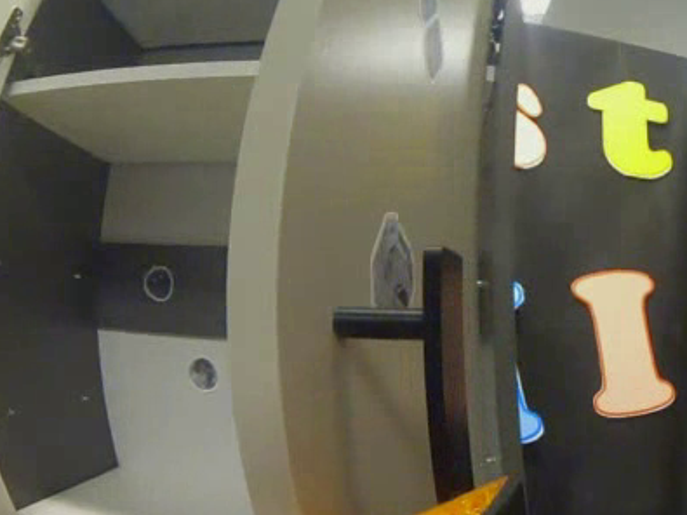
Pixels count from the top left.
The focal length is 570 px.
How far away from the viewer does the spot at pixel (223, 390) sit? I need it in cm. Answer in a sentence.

The camera sees the spot at pixel (223, 390) at a depth of 61.8 centimeters.

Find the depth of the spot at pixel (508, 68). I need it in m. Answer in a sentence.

The spot at pixel (508, 68) has a depth from the camera of 0.338 meters.

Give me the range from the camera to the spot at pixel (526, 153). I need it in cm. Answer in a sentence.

The spot at pixel (526, 153) has a depth from the camera of 91.2 centimeters.

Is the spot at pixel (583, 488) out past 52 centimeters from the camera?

yes

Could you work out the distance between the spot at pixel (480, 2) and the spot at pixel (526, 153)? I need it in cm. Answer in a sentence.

The real-world distance between the spot at pixel (480, 2) and the spot at pixel (526, 153) is approximately 63.7 centimeters.

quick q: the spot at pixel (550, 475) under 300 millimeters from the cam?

no

